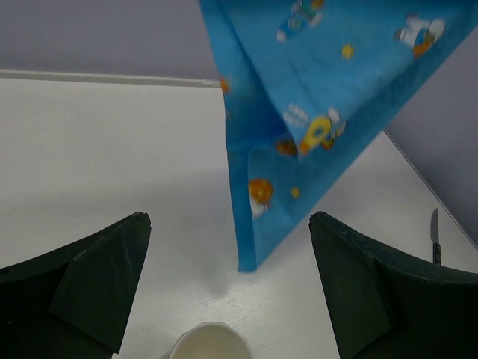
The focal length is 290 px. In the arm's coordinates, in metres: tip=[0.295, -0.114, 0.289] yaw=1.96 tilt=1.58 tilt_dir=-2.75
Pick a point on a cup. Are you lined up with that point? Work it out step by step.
Cup: pixel (209, 340)
Spot straight below the gripper: (160, 334)
Offset right in the picture ≈ 0.038 m
Offset up in the picture ≈ -0.022 m
Picture right, in the arm's axes = (cos(yaw), sin(yaw)) = (cos(1.96), sin(1.96)) = (-0.379, 0.925)
Picture up, in the arm's axes = (-sin(yaw), cos(yaw)) = (-0.925, -0.379)
Move = offset right × picture right + offset up × picture up = 0.038 × (-0.379, 0.925) + (-0.022) × (-0.925, -0.379) = (0.006, 0.043) m
Goal = tip + move = (0.295, -0.114) + (0.006, 0.043) = (0.301, -0.071) m
Distance to move = √(0.006² + 0.043²) = 0.043 m
Lined up (within 0.02 m)? 0.043 ≥ 0.02, so no
